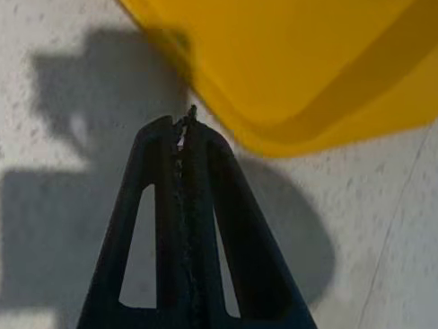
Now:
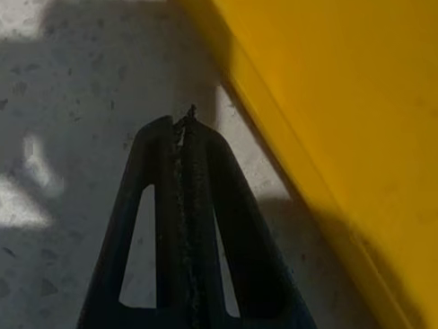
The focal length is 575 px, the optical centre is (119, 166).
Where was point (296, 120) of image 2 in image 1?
out of view
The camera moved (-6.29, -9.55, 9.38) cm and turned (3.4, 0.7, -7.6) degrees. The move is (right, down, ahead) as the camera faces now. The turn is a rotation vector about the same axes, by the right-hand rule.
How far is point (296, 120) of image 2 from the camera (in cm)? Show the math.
Same point in image 1: out of view, so can't triangulate
Depth ≈ 15.7 cm
